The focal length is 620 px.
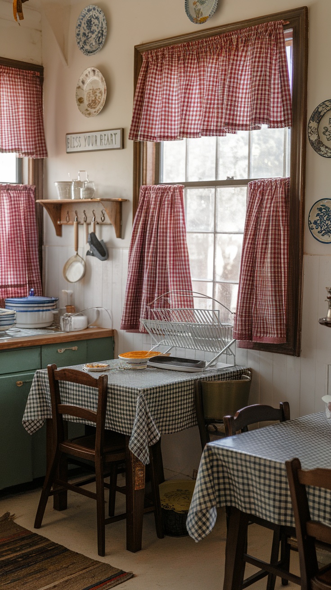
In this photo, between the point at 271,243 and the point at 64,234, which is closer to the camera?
the point at 271,243

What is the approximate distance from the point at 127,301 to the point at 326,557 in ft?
6.10

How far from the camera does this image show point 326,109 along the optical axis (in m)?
3.09

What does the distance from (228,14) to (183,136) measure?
2.29 ft

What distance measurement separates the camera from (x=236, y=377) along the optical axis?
11.2 feet

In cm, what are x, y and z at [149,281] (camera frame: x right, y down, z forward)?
(-10, -8, 384)

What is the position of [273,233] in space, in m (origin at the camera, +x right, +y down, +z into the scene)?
(0.57, -0.33, 3.28)

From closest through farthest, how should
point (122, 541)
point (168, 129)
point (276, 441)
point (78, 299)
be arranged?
point (276, 441), point (122, 541), point (168, 129), point (78, 299)

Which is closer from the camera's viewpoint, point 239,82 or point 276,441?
point 276,441

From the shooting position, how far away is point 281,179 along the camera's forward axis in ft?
10.9

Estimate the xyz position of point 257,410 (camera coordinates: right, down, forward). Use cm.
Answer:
(37, 47, 252)

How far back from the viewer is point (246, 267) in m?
3.37

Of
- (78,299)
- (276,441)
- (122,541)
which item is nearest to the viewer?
(276,441)

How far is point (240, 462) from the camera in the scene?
2096 millimetres

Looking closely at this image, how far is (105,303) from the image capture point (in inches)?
167

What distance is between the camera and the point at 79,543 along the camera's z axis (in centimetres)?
310

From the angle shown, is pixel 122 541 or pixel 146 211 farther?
pixel 146 211

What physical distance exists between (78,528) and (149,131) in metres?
2.31

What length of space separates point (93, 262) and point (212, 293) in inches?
37.7

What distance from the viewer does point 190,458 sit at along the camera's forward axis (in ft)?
12.5

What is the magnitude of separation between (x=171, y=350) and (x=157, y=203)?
0.91 m

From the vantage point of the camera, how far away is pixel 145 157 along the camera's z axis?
3965 millimetres

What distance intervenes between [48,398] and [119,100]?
6.52 feet
